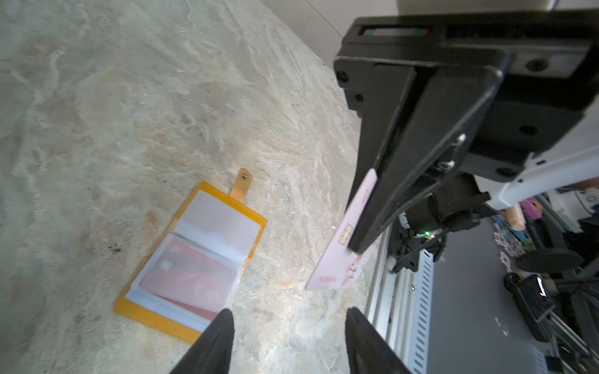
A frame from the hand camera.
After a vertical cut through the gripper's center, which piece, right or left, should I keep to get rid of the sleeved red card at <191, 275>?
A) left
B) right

B) right

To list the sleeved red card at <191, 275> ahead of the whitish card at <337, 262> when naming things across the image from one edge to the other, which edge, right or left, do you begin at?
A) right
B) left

B) left

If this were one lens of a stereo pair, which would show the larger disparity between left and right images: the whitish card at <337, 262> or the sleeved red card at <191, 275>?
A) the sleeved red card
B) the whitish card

B) the whitish card

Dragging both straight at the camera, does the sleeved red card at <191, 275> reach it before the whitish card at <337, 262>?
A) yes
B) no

B) no

